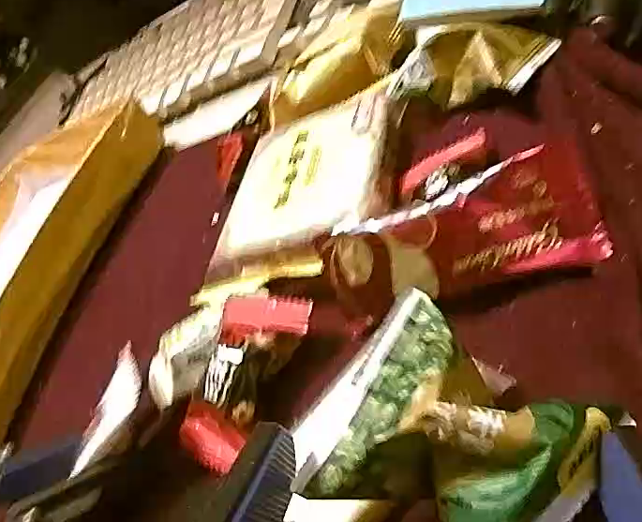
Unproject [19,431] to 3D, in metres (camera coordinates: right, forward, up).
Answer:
(-0.172, 0.280, -0.090)

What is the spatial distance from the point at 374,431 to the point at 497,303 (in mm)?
60

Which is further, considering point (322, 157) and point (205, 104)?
point (205, 104)

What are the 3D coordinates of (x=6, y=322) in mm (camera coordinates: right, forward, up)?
(-177, 286, -31)

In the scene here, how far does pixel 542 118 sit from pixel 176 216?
0.201 m

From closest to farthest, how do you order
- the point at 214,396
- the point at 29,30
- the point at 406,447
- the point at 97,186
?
the point at 406,447 → the point at 214,396 → the point at 97,186 → the point at 29,30

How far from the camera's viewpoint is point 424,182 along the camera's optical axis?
0.193 metres

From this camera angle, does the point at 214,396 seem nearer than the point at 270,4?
Yes

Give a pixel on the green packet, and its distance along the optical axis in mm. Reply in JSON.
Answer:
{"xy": [501, 483], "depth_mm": 106}

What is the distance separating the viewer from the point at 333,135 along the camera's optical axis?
0.230m

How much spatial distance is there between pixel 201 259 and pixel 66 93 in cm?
123.8

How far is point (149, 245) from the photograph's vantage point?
1.024 ft

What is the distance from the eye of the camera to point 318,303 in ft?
0.656

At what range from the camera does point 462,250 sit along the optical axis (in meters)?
0.158

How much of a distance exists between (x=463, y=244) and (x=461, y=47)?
0.342ft

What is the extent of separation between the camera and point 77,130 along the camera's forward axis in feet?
1.411

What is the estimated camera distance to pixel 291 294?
0.633 feet

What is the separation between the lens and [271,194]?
0.746 feet
